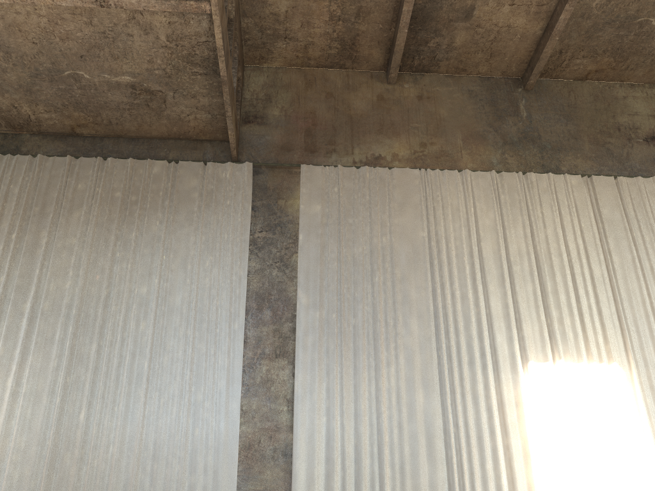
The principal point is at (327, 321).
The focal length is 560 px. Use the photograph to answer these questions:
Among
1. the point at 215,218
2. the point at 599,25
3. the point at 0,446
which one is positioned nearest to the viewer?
the point at 0,446

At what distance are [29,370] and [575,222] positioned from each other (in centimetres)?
1063

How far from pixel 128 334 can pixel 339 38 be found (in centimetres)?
771

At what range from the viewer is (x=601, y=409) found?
32.4 feet

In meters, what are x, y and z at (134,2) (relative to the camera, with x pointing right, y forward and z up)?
(-2.86, 8.34, 4.74)

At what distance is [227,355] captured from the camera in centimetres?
980

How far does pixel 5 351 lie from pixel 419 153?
29.2ft

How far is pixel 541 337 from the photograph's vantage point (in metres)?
10.3

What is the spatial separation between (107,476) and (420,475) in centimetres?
501

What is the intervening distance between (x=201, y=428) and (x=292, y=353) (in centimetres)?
205

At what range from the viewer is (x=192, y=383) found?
9617 millimetres

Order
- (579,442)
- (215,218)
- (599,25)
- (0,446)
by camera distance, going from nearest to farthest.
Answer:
(0,446) → (579,442) → (215,218) → (599,25)

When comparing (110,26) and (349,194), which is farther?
(349,194)

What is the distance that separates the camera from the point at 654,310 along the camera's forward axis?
10.7m

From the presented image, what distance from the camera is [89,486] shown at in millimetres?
8783

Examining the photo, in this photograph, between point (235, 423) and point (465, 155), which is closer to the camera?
point (235, 423)

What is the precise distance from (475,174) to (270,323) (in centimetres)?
539

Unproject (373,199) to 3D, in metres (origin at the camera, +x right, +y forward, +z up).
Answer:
(0.93, 11.29, 2.46)

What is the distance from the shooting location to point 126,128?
37.8 feet

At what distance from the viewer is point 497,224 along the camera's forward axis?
1125cm

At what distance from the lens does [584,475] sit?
30.9 ft

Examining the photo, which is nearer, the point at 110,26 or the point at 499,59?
the point at 110,26

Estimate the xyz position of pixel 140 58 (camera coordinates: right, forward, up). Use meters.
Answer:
(-3.30, 9.92, 4.64)
